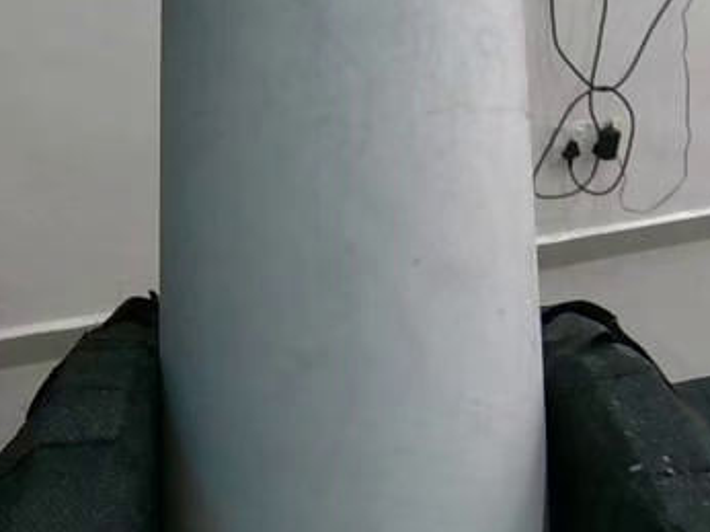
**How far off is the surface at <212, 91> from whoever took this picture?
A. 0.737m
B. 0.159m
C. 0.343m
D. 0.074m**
D. 0.074m

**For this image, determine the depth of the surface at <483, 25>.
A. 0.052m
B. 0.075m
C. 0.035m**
B. 0.075m

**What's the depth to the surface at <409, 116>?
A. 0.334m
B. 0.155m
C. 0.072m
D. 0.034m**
C. 0.072m

